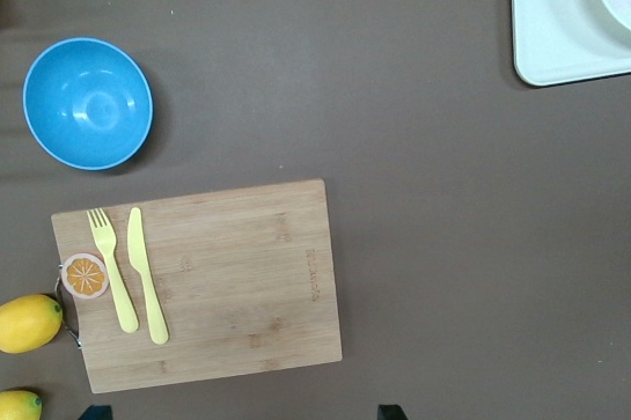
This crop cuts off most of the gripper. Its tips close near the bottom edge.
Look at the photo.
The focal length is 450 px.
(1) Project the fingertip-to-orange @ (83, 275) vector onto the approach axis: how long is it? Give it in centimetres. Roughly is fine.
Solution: about 38 centimeters
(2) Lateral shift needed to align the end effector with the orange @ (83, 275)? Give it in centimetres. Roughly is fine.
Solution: 22 centimeters to the left
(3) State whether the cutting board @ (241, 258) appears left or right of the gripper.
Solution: left
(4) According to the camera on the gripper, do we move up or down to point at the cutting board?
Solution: up
